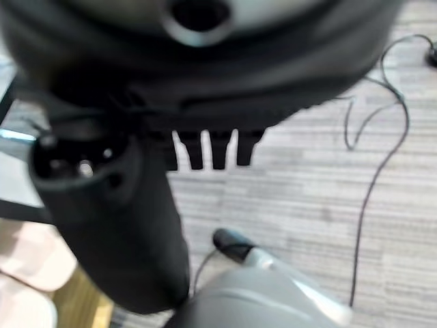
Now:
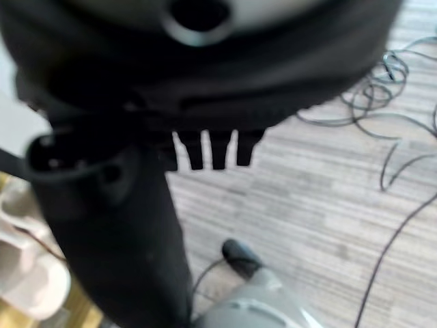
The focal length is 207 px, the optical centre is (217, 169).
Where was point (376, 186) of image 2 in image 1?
[343, 147]
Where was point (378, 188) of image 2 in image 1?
[345, 147]
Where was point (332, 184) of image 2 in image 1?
[303, 153]
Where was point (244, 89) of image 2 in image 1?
on the gripper
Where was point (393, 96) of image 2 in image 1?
hidden
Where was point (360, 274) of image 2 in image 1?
[346, 232]
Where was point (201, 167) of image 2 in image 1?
on the gripper
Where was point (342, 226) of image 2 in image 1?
[321, 191]
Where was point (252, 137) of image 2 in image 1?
on the gripper
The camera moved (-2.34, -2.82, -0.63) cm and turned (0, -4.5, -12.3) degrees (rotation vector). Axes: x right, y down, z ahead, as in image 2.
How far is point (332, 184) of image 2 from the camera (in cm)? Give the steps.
Same point in image 1: (303, 153)
Lens distortion: small
With the camera's turn undone = (303, 153) rotated by (0, 4.5, 12.3) degrees = (324, 174)
Parallax in y = 174 - 184 = -10 px
Pixels from centre = 174 - 169 = 5 px
Depth = (focal length × move down - pixels from centre × move ahead) / parallax = (207 × (-2.82) - 5 × (-0.63)) / (-10) = (-583.74 - (-3.15)) / (-10) = -580.59 / (-10) = 58.1 cm
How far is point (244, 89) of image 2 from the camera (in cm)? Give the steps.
Same point in image 1: it moves with the camera, so can't triangulate
Depth by eye ≈ 5.4 cm
